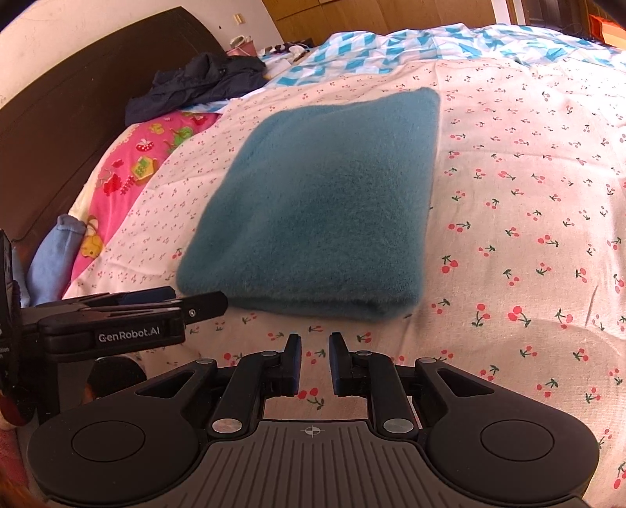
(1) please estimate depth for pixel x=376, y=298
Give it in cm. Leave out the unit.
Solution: 16.9
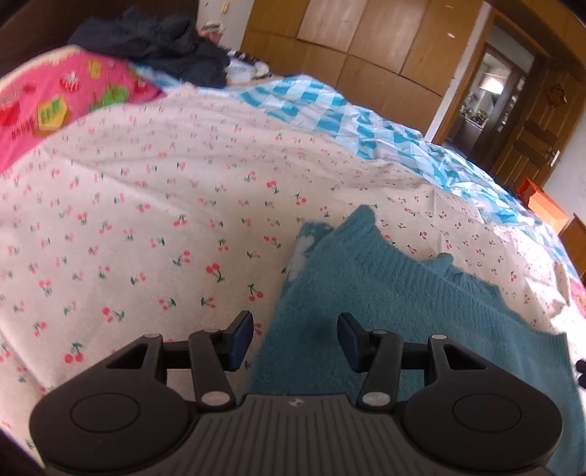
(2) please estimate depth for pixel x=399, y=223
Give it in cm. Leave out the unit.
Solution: 36.1
